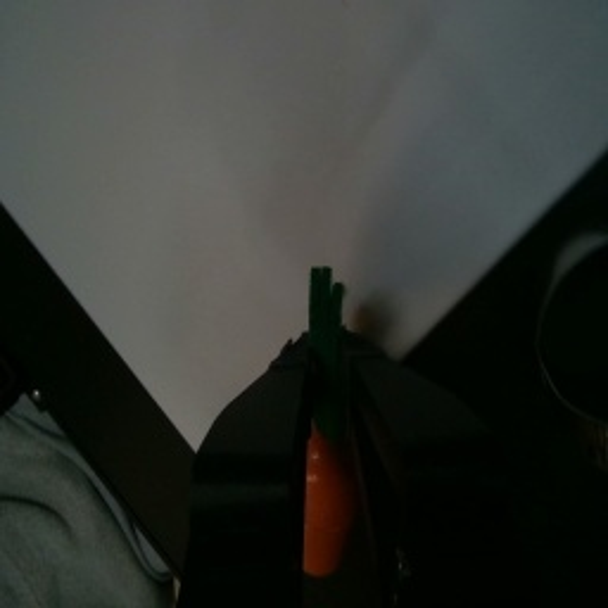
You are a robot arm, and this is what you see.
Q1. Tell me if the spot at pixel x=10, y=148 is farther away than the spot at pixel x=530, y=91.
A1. yes

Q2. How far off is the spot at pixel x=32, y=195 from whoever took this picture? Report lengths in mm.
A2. 225 mm

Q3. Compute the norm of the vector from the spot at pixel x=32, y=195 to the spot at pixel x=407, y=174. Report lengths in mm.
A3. 222 mm

